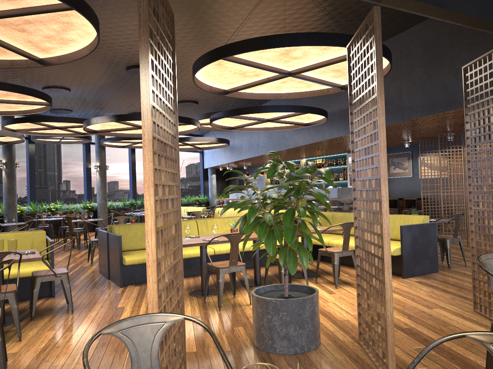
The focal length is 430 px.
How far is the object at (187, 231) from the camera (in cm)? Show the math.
Edges: (187, 224), (187, 237)
Real span ≈ 18.6 cm
Apparent span = 237 - 224 = 13 px
Depth = focal length * real span / apparent span = 430 * 18.6 / 13 = 615.2 cm
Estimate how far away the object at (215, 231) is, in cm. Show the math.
Edges: (216, 224), (215, 239)
Real span ≈ 20.2 cm
Apparent span = sqrt((216 - 215)^2 + (239 - 224)^2) = 15 px
Depth = focal length * real span / apparent span = 430 * 20.2 / 15 = 579.1 cm
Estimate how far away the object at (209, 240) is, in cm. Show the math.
Edges: (203, 240), (218, 239)
Real span ≈ 20.3 cm
Apparent span = sqrt((218 - 203)^2 + (240 - 239)^2) = 15 px
Depth = focal length * real span / apparent span = 430 * 20.3 / 15 = 581.9 cm
